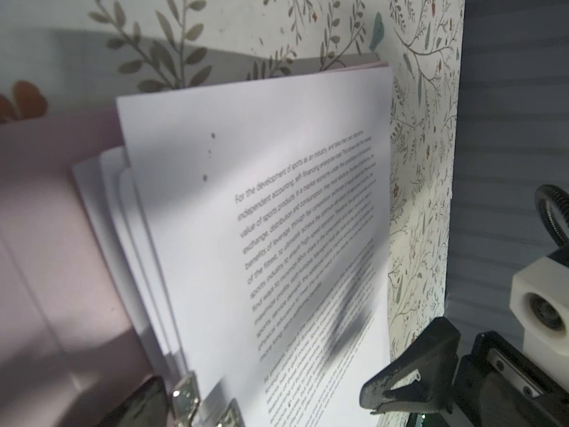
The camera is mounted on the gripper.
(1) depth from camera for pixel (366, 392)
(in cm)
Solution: Pixel (366, 392) sits about 19.5 cm away.
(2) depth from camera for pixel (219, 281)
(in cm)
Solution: Pixel (219, 281) sits about 12.8 cm away.
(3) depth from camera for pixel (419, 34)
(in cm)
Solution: Pixel (419, 34) sits about 30.2 cm away.
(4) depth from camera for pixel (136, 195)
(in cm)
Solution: Pixel (136, 195) sits about 9.8 cm away.
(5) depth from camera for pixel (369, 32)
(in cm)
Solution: Pixel (369, 32) sits about 21.1 cm away.
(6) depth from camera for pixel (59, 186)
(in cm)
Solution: Pixel (59, 186) sits about 8.4 cm away.
